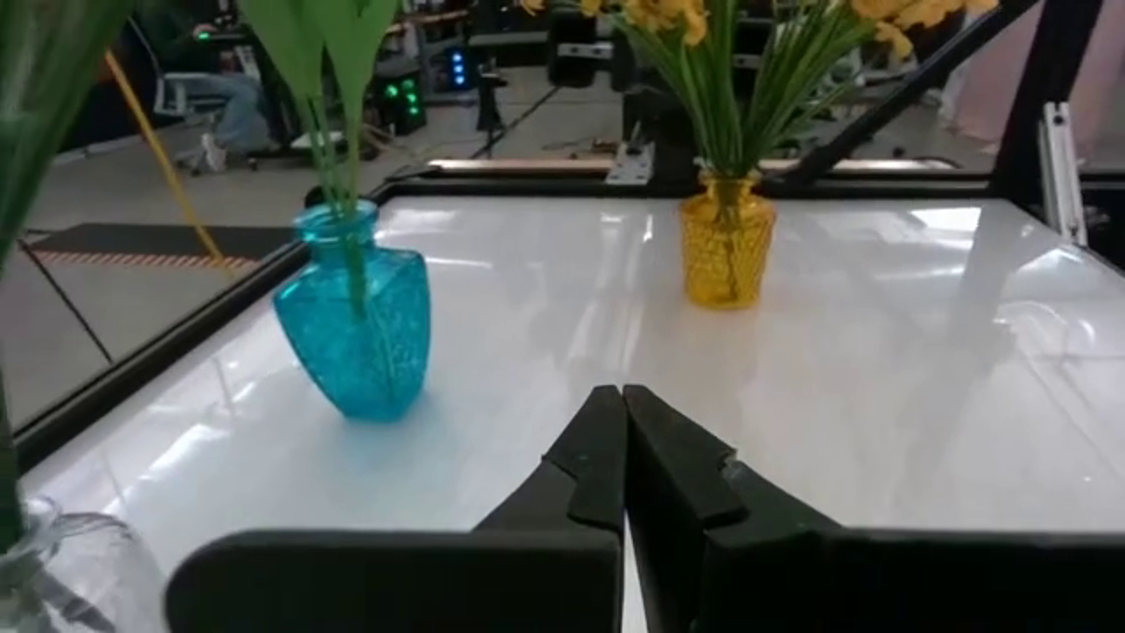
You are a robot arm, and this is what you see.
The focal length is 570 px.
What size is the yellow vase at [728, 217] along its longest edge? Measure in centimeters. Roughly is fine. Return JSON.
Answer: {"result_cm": 10}
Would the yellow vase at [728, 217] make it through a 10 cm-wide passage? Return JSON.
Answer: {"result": true}
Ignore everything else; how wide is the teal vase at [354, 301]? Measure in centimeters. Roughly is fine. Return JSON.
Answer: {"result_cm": 8}
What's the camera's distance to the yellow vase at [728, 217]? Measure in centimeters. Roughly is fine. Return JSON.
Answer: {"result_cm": 43}
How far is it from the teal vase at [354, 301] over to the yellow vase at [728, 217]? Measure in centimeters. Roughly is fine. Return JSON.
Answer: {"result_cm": 28}
